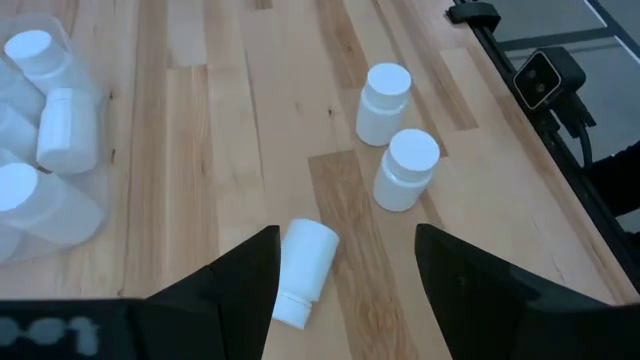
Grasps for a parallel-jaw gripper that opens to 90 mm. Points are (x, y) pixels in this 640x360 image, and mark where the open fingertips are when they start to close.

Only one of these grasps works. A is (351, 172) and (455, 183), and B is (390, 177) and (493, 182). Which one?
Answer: A

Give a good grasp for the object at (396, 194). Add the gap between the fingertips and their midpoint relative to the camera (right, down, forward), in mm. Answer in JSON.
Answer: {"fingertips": [[369, 157], [440, 188]], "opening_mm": 60, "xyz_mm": [65, -8, 255]}

